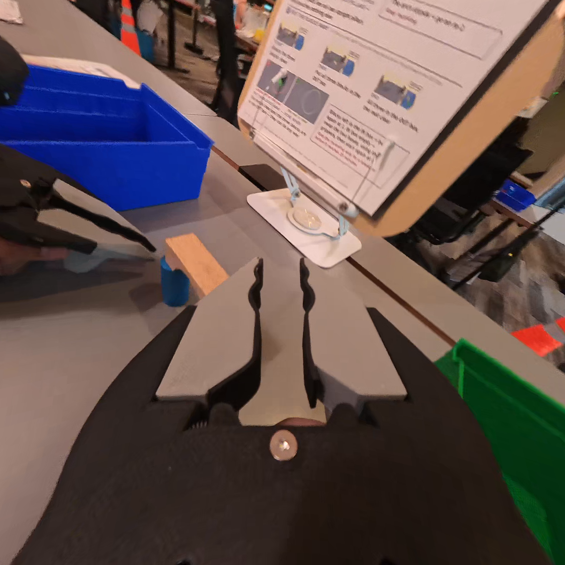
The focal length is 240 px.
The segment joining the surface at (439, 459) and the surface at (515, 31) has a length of 35.7 cm.
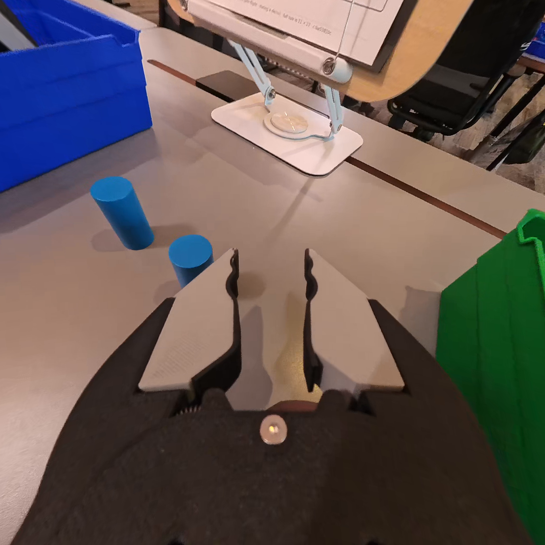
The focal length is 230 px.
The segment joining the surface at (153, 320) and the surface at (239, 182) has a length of 25.5 cm.
